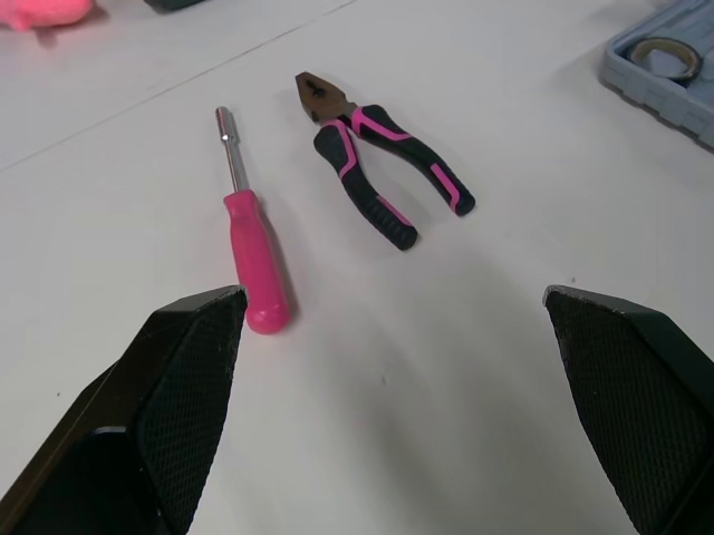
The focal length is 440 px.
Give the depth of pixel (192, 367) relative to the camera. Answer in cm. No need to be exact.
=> 7 cm.
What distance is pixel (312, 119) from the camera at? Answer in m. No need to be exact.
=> About 0.28 m.
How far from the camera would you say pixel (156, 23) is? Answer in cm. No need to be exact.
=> It's 38 cm away.
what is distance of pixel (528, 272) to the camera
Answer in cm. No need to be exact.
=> It's roughly 22 cm from the lens.
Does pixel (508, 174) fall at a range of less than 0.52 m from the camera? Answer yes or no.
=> Yes.
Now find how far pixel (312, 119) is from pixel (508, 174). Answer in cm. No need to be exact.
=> About 13 cm, straight-line.
